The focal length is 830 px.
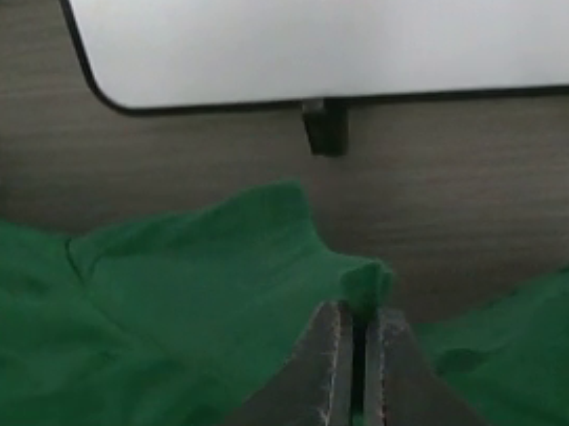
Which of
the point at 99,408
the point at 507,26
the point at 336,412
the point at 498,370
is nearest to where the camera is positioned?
the point at 336,412

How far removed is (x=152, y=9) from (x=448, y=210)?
7.35 inches

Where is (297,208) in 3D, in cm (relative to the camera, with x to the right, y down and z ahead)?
(0.7, -0.2, 40.5)

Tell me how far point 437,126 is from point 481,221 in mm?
57

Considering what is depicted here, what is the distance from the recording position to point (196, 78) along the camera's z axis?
0.450 metres

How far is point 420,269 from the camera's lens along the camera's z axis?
0.430 m

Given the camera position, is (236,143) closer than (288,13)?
No

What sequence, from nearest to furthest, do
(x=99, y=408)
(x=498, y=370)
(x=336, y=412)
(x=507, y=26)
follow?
(x=336, y=412) → (x=498, y=370) → (x=507, y=26) → (x=99, y=408)

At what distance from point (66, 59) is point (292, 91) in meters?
0.160

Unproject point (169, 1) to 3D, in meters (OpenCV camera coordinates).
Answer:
(-0.058, -0.109, 0.433)

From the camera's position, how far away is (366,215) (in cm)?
44.3

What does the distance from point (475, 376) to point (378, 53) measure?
0.575 feet

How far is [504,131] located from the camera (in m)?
0.426

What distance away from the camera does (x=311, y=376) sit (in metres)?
0.103

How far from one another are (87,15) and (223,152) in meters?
0.102

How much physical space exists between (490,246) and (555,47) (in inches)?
4.19

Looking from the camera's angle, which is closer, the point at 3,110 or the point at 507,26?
the point at 507,26

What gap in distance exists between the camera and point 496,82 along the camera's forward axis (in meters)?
0.401

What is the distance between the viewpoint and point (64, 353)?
0.461m

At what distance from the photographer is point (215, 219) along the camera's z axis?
417 millimetres

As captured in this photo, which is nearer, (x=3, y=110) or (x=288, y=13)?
(x=288, y=13)

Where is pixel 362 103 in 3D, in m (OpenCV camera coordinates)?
(0.041, -0.057, 0.430)

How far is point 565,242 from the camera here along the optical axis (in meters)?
0.408
